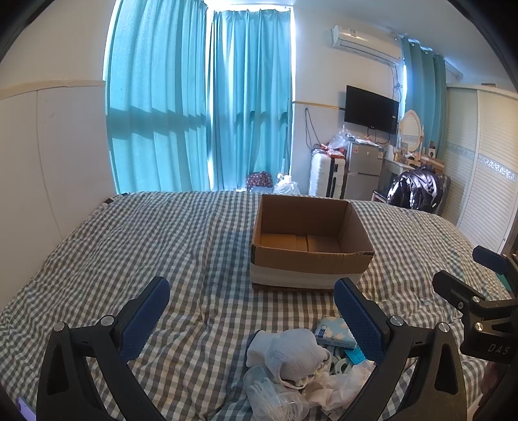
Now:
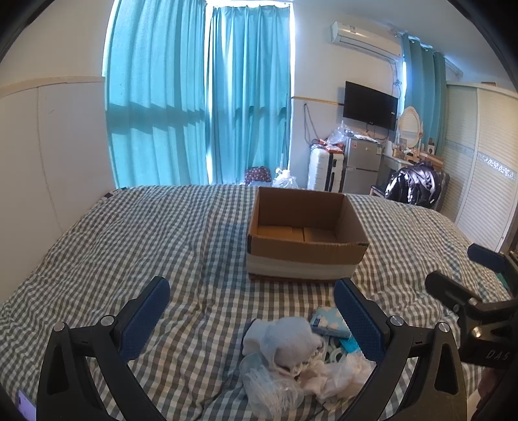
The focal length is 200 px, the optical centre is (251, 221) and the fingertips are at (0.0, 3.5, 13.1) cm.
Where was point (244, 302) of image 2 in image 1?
[247, 313]
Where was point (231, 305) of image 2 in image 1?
[234, 315]
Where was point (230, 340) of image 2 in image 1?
[233, 351]
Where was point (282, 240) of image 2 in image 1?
[287, 250]
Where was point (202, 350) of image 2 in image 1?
[205, 362]
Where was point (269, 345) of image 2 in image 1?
[274, 359]
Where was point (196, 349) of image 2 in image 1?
[199, 361]
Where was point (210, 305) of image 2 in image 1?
[212, 316]
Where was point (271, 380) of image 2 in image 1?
[276, 393]
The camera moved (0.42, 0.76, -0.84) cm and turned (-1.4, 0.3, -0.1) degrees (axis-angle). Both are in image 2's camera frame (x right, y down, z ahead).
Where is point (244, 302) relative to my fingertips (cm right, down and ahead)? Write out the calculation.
Same point in image 1: (247, 313)
Lens distortion: small
Corrected for the turn = (247, 313) rotated by (1.4, -0.3, 0.1) degrees = (246, 307)
Parallax in y = 307 - 302 = 5 px, too small to triangulate
Depth by eye ≈ 33.9 cm
Right of the camera ≈ -1.2 cm
Down from the camera ≈ 14.6 cm
Offset = (right, down, depth) - fingertips = (-1.2, 14.6, 33.9) - (0.0, 3.5, 13.1) = (-1.2, 11.1, 20.8) cm
Would closing now pinch that exact spot? no
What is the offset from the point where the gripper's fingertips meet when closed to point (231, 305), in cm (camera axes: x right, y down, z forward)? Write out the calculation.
Same point in image 1: (234, 315)
Lens distortion: small
Corrected for the turn = (234, 315) rotated by (1.4, -0.3, 0.1) degrees = (233, 309)
Parallax in y = 309 - 305 = 4 px, too small to triangulate
Depth by eye ≈ 33.4 cm
Right of the camera ≈ -3.5 cm
Down from the camera ≈ 14.9 cm
Offset = (right, down, depth) - fingertips = (-3.5, 14.9, 33.4) - (0.0, 3.5, 13.1) = (-3.5, 11.4, 20.3) cm
Would closing now pinch that exact spot? no
